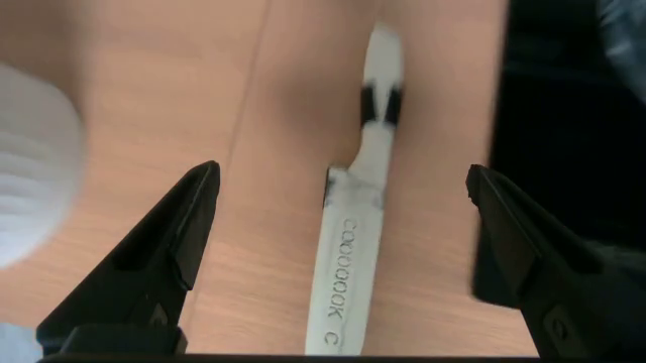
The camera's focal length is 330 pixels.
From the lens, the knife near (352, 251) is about 23.6cm away.
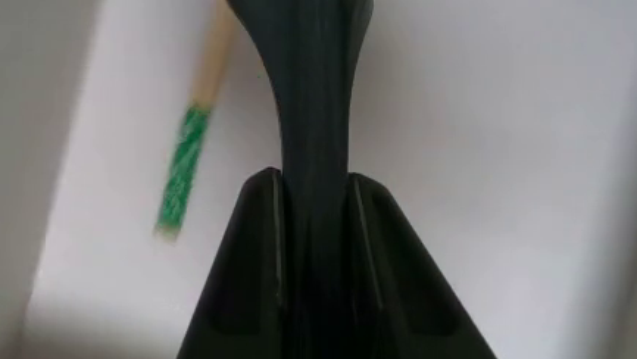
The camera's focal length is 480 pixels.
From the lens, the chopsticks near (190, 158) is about 27.2cm away.
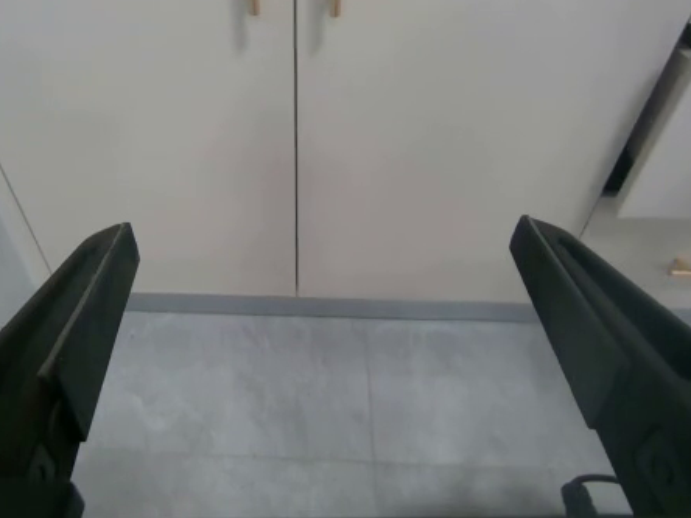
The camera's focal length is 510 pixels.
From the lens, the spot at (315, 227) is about 73.0cm away.
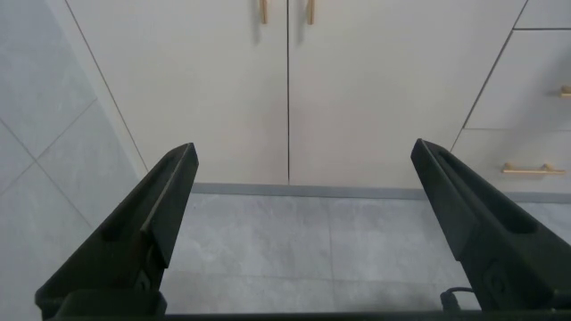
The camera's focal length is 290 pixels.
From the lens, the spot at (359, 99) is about 62.9cm away.
